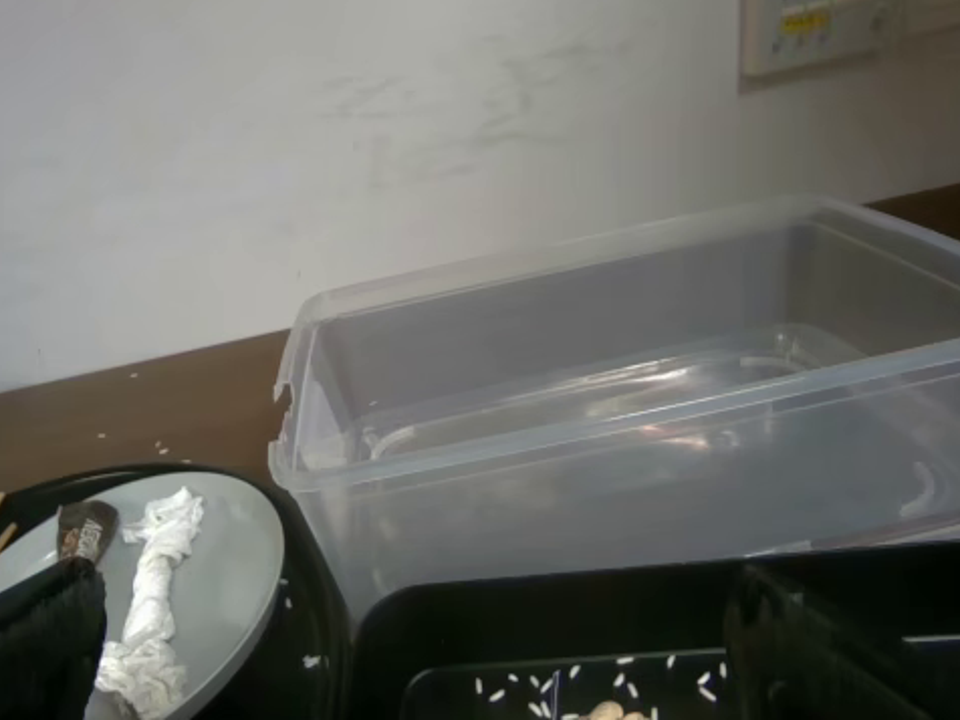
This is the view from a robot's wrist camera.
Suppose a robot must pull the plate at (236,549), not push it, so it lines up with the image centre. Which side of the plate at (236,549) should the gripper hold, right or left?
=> Right
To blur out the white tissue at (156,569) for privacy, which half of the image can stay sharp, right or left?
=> Right
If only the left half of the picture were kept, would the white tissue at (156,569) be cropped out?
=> No
